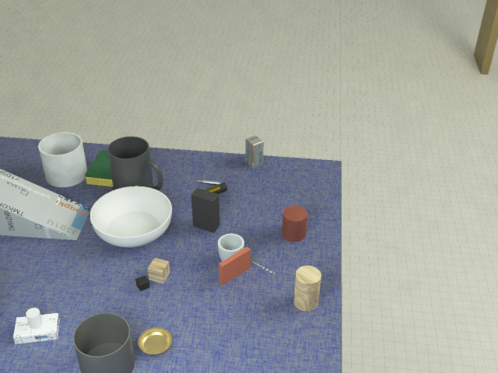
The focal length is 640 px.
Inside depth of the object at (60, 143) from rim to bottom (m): 0.073
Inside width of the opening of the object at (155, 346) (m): 0.045
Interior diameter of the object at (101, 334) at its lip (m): 0.078
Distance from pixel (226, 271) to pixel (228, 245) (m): 0.075
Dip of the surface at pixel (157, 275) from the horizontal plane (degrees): 89
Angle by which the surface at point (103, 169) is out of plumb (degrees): 90
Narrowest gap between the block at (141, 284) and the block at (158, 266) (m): 0.007
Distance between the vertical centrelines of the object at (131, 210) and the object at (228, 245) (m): 0.204
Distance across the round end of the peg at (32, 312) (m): 0.020
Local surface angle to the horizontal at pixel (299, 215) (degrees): 0
